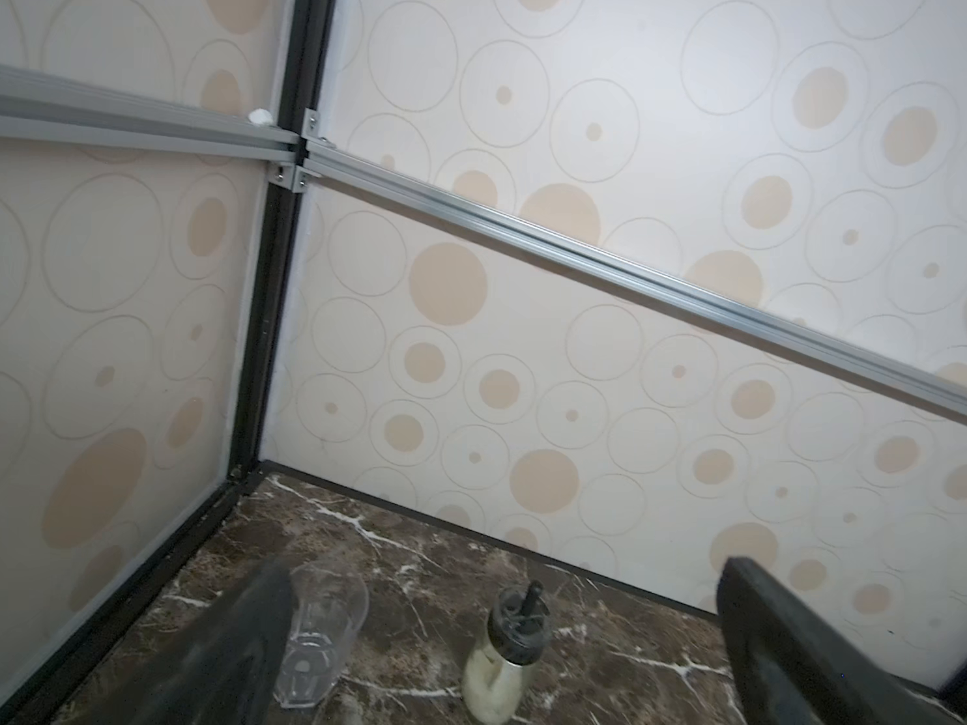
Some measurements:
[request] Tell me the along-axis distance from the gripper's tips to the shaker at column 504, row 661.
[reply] Looking down the gripper's axis, the fingertips are behind the shaker at column 504, row 661 by 17.4 cm.
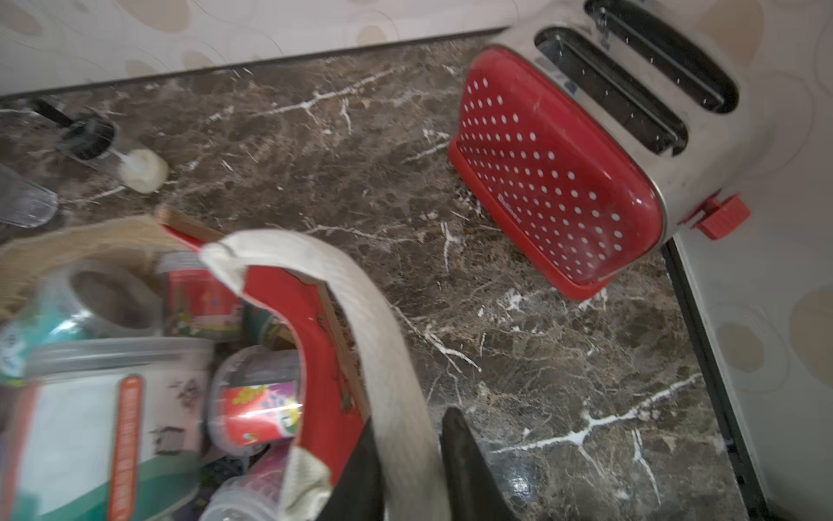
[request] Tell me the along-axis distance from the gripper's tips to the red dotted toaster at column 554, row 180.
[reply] Looking down the gripper's axis, the fingertips are behind the red dotted toaster at column 554, row 180 by 21.3 cm.
